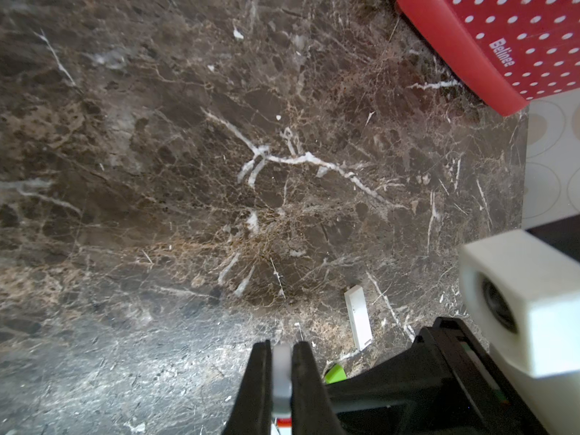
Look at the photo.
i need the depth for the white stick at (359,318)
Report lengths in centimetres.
23
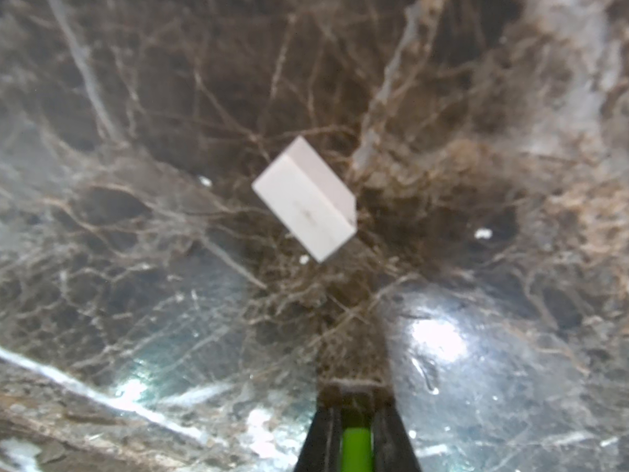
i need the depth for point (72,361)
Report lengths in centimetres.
10
